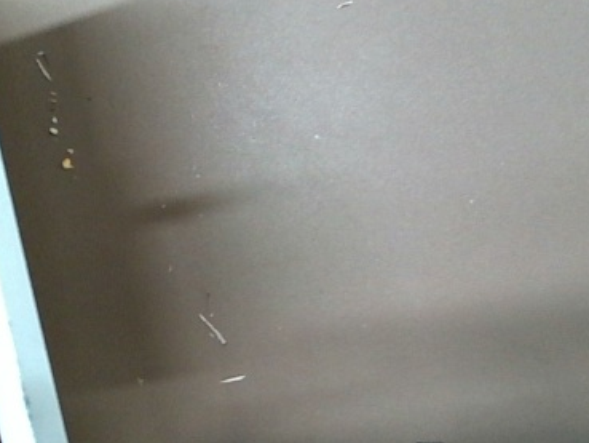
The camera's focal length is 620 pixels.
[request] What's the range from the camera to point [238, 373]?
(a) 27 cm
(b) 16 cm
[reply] a
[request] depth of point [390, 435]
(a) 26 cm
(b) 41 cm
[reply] a
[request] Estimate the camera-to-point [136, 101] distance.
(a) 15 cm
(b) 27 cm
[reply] b
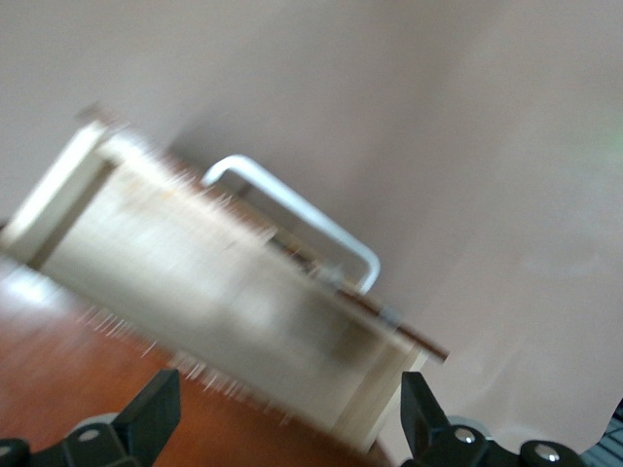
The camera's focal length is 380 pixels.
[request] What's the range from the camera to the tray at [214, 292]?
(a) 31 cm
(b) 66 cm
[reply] a
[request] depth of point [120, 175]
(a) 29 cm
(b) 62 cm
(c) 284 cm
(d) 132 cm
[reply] a
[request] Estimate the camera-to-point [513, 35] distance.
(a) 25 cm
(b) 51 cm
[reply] b
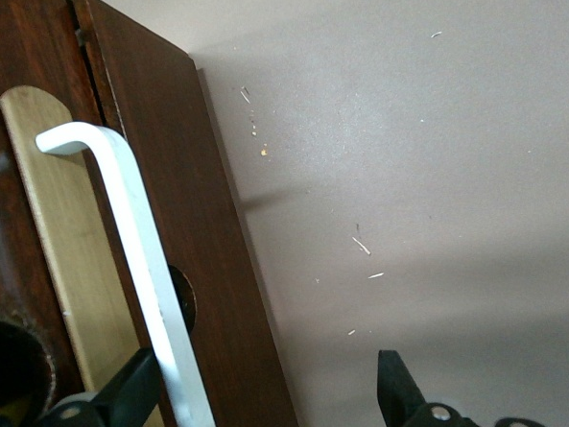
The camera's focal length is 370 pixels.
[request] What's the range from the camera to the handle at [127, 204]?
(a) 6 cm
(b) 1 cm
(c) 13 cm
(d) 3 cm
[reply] c
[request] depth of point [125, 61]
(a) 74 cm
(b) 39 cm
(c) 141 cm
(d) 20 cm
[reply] d
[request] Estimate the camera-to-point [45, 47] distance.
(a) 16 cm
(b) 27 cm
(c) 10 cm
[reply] a
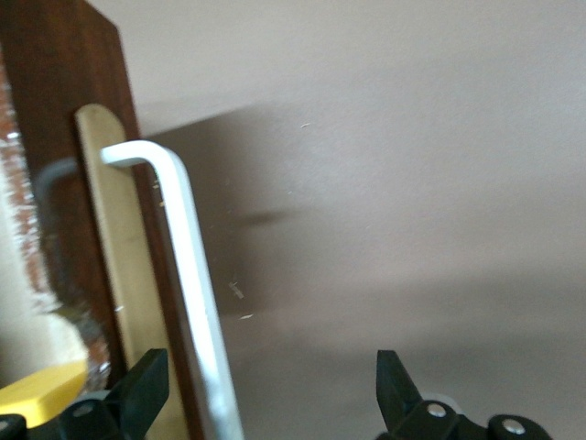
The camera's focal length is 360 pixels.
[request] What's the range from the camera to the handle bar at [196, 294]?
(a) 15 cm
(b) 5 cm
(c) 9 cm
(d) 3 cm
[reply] a
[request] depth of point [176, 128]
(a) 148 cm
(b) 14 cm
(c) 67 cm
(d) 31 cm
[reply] d
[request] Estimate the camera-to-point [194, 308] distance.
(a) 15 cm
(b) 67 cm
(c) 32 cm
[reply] a
